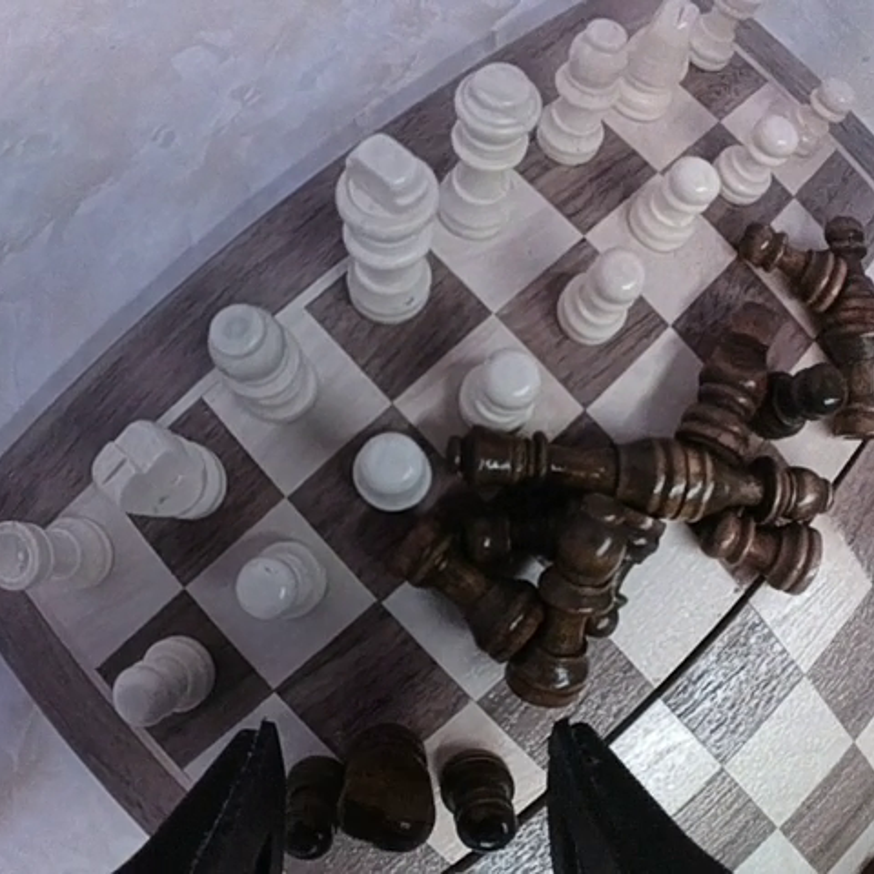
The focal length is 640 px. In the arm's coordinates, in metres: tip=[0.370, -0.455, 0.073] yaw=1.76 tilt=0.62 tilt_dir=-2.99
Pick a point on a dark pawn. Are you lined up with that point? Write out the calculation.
Dark pawn: at (474, 778)
Where the gripper would land if it went straight down: (409, 703)
Offset right in the picture ≈ 0.012 m
Offset up in the picture ≈ -0.015 m
Picture right, in the arm's axes = (cos(yaw), sin(yaw)) = (cos(1.76), sin(1.76)) = (-0.188, 0.982)
Picture up, in the arm's axes = (-sin(yaw), cos(yaw)) = (-0.982, -0.188)
Move = offset right * picture right + offset up * picture up = 0.012 * (-0.188, 0.982) + (-0.015) * (-0.982, -0.188) = (0.012, 0.015) m
New position = tip + move = (0.370, -0.455) + (0.012, 0.015) = (0.382, -0.440) m
Length of the move = sqrt(0.012^2 + 0.015^2) = 0.019 m
Lined up (within 0.02 m)? 0.019 < 0.02, so yes
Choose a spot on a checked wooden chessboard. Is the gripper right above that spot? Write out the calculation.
Checked wooden chessboard: at (718, 669)
Where the gripper would land if it went straight down: (409, 703)
Offset right in the picture ≈ 0.072 m
Offset up in the picture ≈ 0.002 m
Picture right, in the arm's axes = (cos(yaw), sin(yaw)) = (cos(1.76), sin(1.76)) = (-0.188, 0.982)
Picture up, in the arm's axes = (-sin(yaw), cos(yaw)) = (-0.982, -0.188)
Move = offset right * picture right + offset up * picture up = 0.072 * (-0.188, 0.982) + 0.002 * (-0.982, -0.188) = (-0.015, 0.070) m
New position = tip + move = (0.370, -0.455) + (-0.015, 0.070) = (0.355, -0.385) m
Length of the move = sqrt((-0.015)^2 + 0.070^2) = 0.072 m
Lined up (within 0.02 m)? 0.072 >= 0.02, so no
